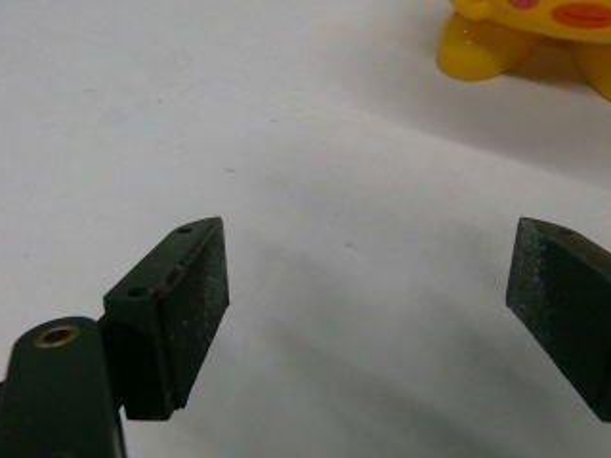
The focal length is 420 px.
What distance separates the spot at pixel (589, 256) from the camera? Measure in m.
0.074 metres
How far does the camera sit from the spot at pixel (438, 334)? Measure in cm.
11.2 centimetres
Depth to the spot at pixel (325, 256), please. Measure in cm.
13.0 centimetres
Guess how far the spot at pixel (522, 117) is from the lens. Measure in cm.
14.5 centimetres
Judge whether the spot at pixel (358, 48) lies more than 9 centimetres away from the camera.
yes
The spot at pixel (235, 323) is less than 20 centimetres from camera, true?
yes
